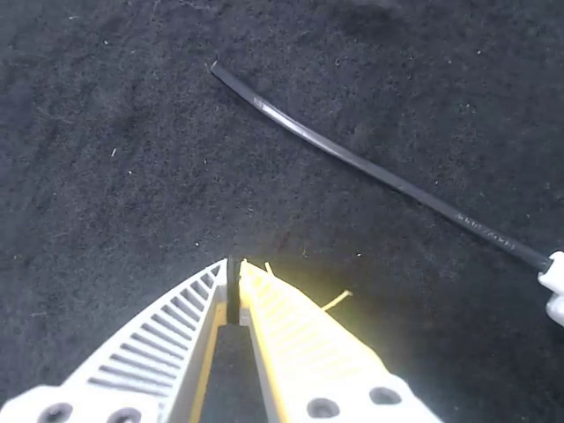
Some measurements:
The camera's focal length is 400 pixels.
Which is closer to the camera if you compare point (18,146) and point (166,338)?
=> Point (166,338)
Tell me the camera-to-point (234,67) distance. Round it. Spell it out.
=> Fourteen centimetres
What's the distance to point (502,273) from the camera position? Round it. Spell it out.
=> Thirteen centimetres
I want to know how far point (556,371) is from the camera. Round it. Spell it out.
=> Twelve centimetres
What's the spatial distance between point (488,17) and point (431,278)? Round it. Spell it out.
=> Nine centimetres
